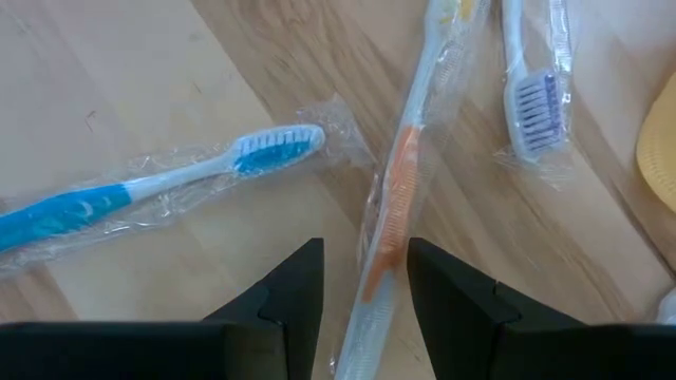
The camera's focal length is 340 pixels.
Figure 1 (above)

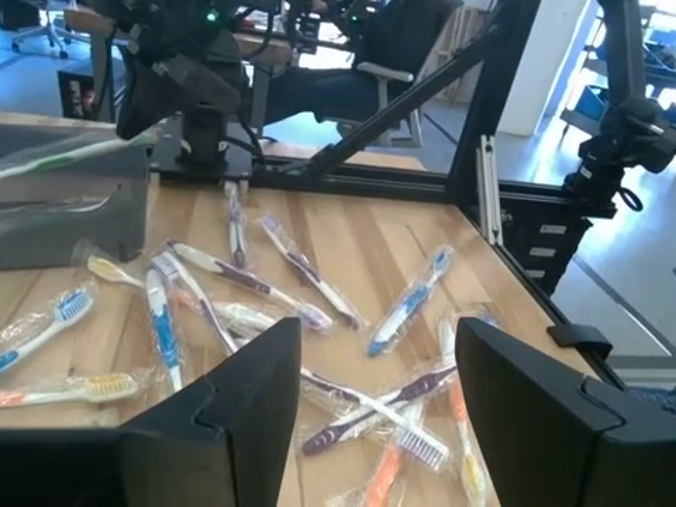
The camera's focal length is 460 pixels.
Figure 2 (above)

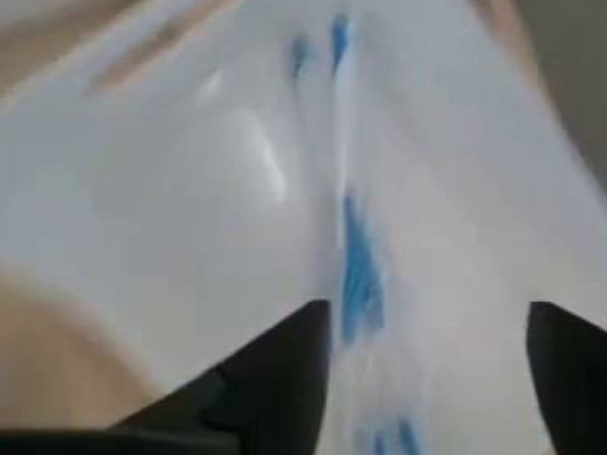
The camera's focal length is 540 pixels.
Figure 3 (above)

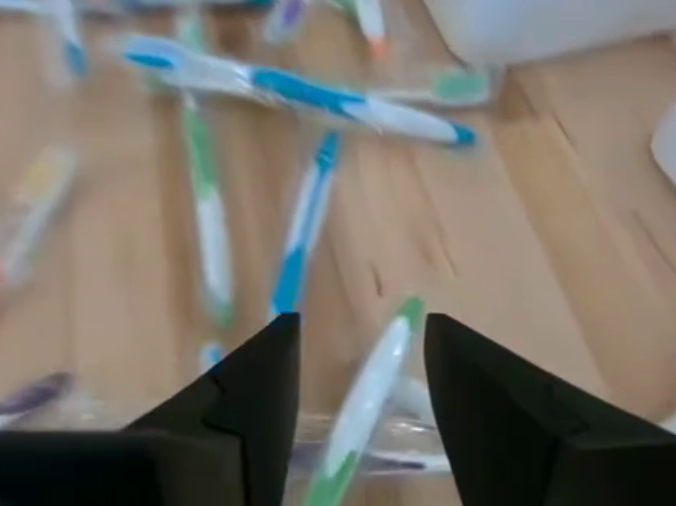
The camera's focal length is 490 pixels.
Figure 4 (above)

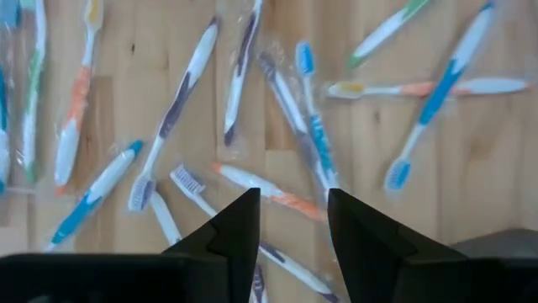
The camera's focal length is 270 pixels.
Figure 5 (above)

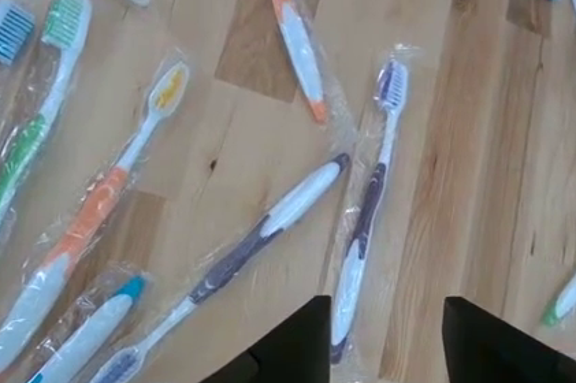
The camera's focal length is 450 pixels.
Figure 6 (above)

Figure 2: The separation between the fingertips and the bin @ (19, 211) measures 15.0 in.
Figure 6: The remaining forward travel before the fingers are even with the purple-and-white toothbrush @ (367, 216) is 6.2 in.
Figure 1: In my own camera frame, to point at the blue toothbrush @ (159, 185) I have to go up.
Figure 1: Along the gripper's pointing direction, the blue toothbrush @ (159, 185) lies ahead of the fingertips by 0.4 in.
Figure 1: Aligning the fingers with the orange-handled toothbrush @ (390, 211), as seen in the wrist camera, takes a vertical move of 0.3 in up.
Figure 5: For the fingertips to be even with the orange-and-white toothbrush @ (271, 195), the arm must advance 4.7 in.
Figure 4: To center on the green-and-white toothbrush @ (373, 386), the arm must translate right.
